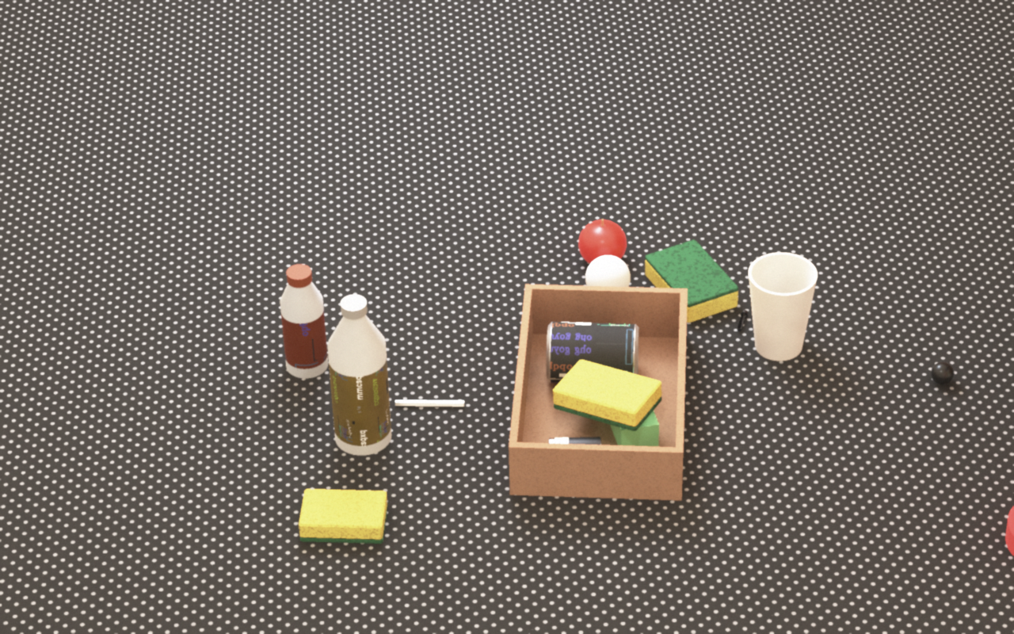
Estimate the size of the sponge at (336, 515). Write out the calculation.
Actual size ≈ 9.8 cm
Endpoints: (300, 515), (386, 517)
Apparent size = √((386 − 300)² + (517 − 515)²) = 86 px
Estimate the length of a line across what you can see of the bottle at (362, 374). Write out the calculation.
Actual size ≈ 6.5 cm
Endpoints: (330, 377), (386, 372)
Apparent size = √((386 − 330)² + (377 − 372)²) = 56 px
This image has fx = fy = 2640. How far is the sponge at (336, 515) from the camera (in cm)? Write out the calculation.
Distance from the camera = focal length × actual size ÷ apparent size = 2640 × 9.8 ÷ 86 = 300.8 cm
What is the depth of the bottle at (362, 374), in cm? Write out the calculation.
Distance from the camera = focal length × actual size ÷ apparent size = 2640 × 6.5 ÷ 56 = 306.4 cm
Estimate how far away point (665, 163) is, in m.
3.574
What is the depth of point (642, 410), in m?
3.079
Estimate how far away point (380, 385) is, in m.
3.079
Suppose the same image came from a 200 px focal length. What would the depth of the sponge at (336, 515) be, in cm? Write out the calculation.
Distance from the camera = focal length × actual size ÷ apparent size = 200 × 9.8 ÷ 86 = 22.8 cm
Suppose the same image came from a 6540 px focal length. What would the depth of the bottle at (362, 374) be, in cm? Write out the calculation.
Distance from the camera = focal length × actual size ÷ apparent size = 6540 × 6.5 ÷ 56 = 759.1 cm
